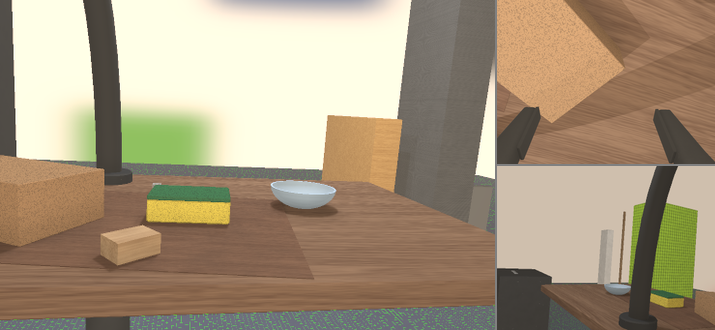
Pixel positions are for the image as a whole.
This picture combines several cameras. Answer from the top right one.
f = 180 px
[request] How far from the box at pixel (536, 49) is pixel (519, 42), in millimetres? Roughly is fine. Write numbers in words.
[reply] Eighteen millimetres
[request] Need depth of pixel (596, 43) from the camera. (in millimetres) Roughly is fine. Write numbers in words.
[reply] One hundred ninety-six millimetres
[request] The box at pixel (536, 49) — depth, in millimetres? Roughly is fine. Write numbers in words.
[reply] One hundred ninety-seven millimetres
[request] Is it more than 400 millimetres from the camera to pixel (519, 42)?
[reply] No
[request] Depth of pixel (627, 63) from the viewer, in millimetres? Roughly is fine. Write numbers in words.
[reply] Two hundred eighty-five millimetres
